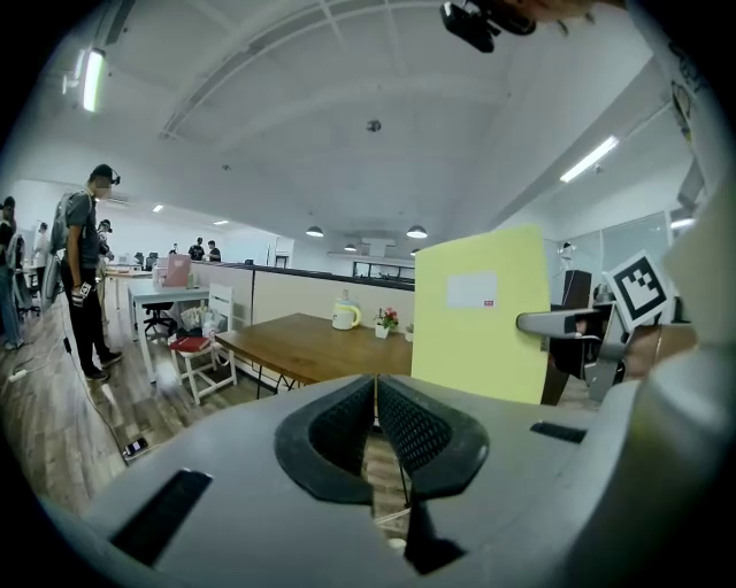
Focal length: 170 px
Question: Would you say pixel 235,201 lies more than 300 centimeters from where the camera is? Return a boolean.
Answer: true

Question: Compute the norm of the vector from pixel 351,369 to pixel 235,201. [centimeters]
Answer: Around 563.3 centimeters, point to point.

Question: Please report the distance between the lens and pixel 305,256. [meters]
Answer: It's 5.920 meters away.

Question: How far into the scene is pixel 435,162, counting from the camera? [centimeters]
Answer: Approximately 269.0 centimeters.

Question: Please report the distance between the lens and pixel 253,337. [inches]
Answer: Close to 25.4 inches.

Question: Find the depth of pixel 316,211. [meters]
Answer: I'd estimate 4.995 meters.

